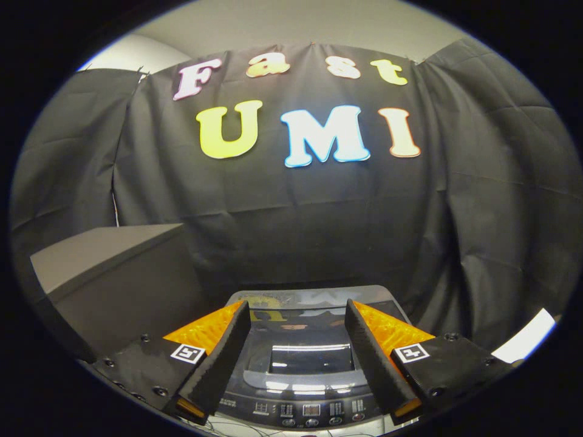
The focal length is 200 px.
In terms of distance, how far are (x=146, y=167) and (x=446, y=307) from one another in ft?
5.261

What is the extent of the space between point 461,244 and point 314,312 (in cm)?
70.2

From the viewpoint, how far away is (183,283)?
0.312m

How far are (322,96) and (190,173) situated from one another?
721 millimetres

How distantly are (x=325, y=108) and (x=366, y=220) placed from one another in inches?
23.45

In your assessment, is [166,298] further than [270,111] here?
No

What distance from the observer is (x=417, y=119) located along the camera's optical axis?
0.707 metres

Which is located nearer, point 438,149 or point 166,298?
point 166,298

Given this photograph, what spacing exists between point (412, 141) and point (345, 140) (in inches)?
12.98

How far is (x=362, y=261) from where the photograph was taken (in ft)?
2.739

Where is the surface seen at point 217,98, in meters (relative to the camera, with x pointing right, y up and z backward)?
(-0.374, 0.689, -0.762)

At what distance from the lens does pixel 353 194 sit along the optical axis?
788 millimetres

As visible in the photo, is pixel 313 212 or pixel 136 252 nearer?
pixel 136 252

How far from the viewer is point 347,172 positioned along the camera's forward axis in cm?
77.5

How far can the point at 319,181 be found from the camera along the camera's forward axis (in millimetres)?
795

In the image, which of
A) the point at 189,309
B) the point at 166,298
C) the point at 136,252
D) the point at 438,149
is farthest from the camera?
the point at 438,149

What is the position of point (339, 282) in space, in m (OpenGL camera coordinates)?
(0.220, -0.341, -0.861)

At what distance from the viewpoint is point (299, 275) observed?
2.848 ft

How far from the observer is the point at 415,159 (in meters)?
0.747

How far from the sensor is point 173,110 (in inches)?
28.80

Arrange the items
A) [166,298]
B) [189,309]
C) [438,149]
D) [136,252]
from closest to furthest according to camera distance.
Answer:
[136,252] < [166,298] < [189,309] < [438,149]

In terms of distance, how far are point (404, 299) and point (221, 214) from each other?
3.462 ft

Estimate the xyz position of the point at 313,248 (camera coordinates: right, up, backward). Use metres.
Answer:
(0.095, -0.148, -0.841)
